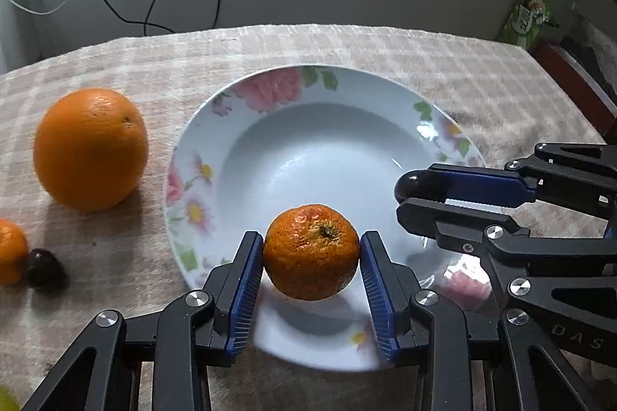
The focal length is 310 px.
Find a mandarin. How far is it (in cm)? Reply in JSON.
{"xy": [312, 251], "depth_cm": 10.3}
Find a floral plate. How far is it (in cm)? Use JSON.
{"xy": [197, 148], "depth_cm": 14.8}
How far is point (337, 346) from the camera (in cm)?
10.3
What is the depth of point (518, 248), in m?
0.09
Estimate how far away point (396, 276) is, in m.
0.09
